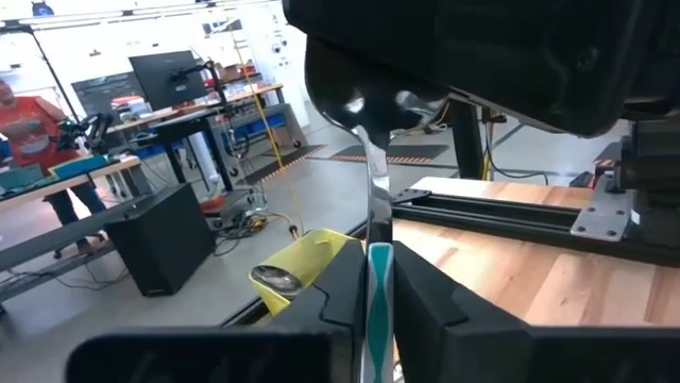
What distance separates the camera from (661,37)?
0.236 feet

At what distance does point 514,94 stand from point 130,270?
2.588 meters

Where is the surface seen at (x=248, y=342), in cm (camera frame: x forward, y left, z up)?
(3.5, 1.0, -1.5)

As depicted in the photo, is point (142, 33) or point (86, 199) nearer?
point (86, 199)

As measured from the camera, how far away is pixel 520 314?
35.3cm

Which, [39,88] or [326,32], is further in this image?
[39,88]

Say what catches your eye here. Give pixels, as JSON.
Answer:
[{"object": "spoon", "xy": [379, 189]}]

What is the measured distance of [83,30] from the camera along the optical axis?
4.000 meters

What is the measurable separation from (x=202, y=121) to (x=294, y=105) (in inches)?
100.41

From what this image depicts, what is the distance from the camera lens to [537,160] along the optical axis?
2.737 metres

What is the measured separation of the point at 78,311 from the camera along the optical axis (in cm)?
230.2

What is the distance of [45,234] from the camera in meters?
2.208

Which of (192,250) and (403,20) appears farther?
(192,250)

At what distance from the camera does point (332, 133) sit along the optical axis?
217.93 inches

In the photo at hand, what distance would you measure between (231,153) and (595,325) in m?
3.620

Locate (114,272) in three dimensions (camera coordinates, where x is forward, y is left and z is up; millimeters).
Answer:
(2735, 1835, -627)

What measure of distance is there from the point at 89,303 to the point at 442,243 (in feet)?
8.992

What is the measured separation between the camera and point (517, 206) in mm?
515
